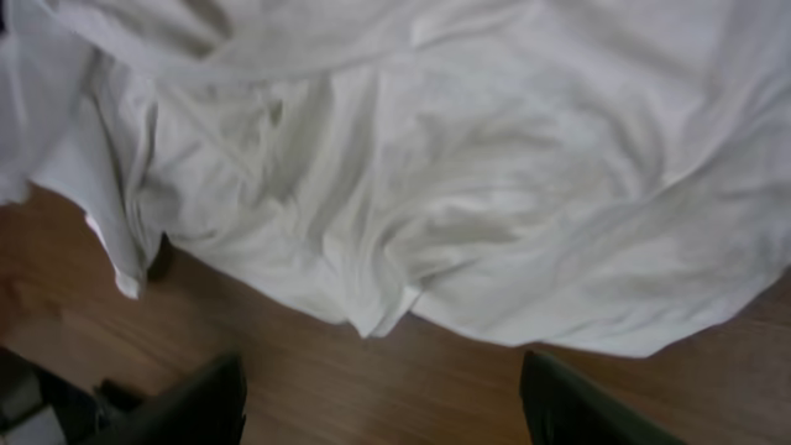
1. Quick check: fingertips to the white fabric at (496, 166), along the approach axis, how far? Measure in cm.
Approx. 15.2 centimeters.
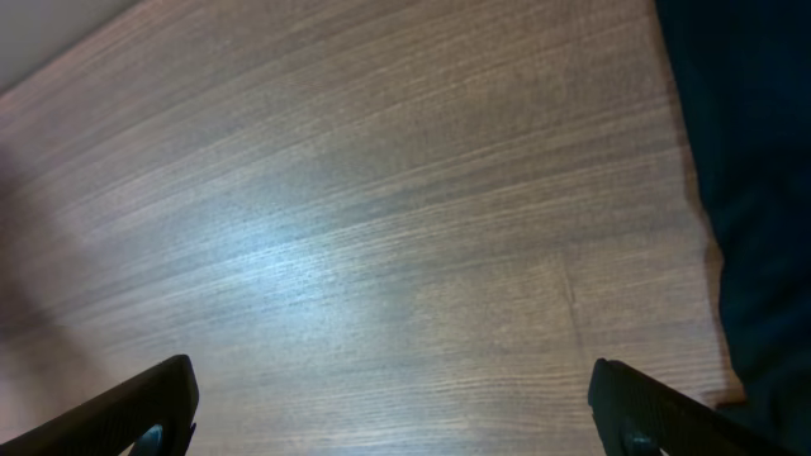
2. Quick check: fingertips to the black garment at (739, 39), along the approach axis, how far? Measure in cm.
Approx. 15.1 centimeters.
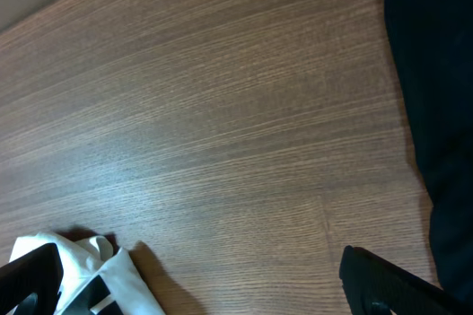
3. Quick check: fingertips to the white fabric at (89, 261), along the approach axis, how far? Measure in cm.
Approx. 14.7 centimeters.
